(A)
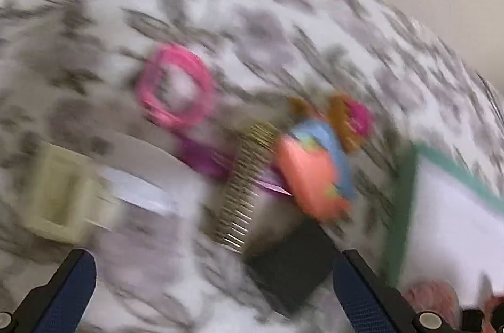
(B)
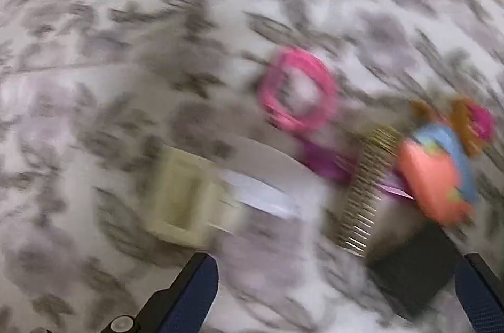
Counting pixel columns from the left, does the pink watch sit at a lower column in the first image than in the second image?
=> yes
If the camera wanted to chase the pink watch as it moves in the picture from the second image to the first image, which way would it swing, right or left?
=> left
